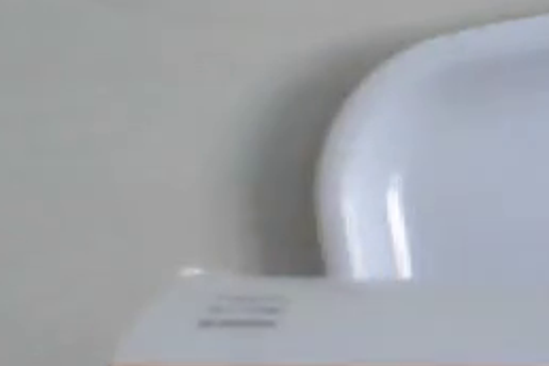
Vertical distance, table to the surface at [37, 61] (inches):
0.0
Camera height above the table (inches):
8.4
